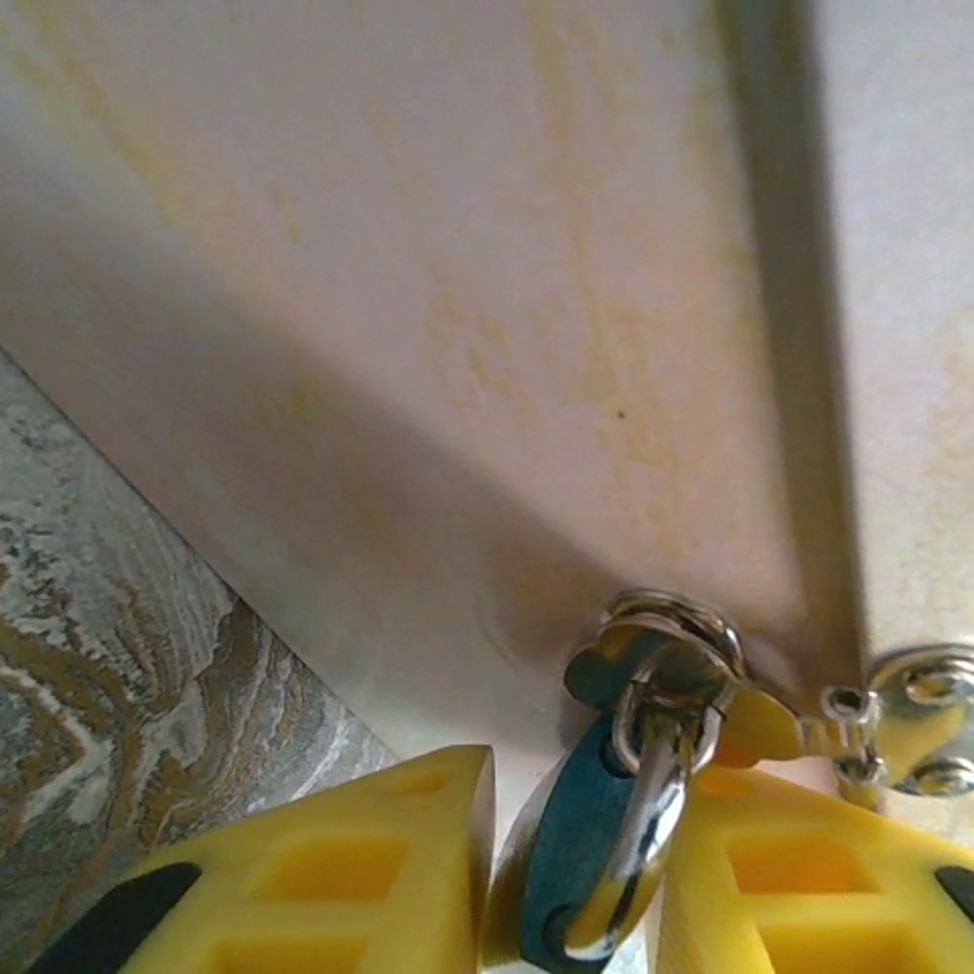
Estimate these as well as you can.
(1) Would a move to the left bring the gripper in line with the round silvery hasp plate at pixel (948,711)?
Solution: No
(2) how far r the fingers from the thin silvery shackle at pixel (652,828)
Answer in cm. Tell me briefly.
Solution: Around 2.5 cm, I'd say.
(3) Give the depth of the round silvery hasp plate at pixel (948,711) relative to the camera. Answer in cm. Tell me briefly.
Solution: It's roughly 6.8 cm from the lens.
